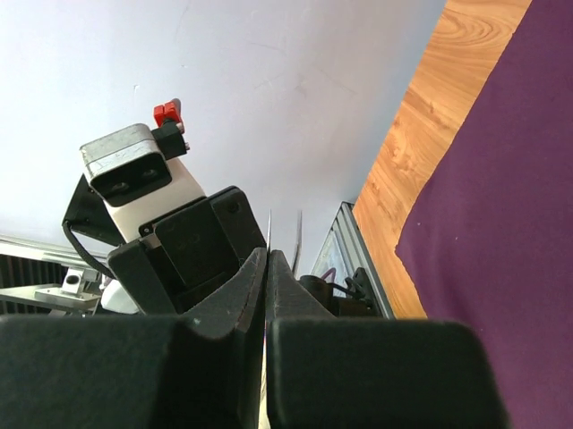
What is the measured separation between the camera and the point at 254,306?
86 millimetres

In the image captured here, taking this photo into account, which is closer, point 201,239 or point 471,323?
point 201,239

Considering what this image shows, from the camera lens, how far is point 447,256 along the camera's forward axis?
1.329ft

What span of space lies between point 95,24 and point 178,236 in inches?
22.28

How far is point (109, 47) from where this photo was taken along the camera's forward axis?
610mm

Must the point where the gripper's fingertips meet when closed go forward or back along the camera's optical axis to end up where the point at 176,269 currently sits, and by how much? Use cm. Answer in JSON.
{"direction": "forward", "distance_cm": 6.6}

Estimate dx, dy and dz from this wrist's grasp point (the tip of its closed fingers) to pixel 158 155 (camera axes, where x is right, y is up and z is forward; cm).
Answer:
(-6.5, 5.2, 4.9)

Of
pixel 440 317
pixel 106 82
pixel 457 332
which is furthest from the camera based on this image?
pixel 106 82

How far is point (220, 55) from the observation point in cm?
62.5

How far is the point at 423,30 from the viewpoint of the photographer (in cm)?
60.4

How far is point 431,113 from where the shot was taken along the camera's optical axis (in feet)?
1.705

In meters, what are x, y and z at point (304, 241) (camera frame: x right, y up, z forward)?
(0.052, -0.073, 0.862)

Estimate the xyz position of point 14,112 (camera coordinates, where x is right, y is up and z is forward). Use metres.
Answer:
(-0.516, 0.192, 0.660)

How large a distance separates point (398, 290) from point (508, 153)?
0.786 feet

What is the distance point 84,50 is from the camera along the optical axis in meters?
0.610

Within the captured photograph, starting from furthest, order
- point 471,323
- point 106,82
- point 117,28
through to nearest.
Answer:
point 106,82 → point 117,28 → point 471,323

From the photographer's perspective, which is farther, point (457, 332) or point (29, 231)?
point (29, 231)

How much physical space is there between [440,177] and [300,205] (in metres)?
0.390

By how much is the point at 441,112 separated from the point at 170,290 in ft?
1.478

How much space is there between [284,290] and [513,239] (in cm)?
31.3

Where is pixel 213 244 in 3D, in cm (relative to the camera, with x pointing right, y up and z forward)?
(-4.5, -2.0, 22.1)

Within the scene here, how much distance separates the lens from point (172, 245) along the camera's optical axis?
21.4 centimetres

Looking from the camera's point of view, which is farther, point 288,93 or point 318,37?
point 288,93

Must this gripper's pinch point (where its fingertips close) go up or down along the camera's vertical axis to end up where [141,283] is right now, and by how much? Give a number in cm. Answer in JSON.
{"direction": "down", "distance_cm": 2.2}

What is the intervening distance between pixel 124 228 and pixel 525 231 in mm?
335

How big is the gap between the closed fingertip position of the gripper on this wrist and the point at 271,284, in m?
0.047

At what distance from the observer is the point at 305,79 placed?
65.2 centimetres
